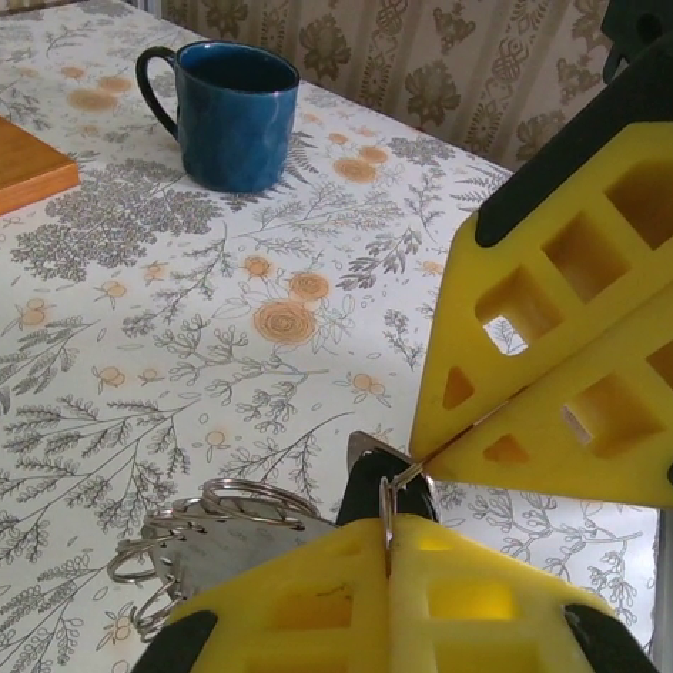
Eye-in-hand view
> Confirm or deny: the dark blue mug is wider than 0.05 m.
Yes.
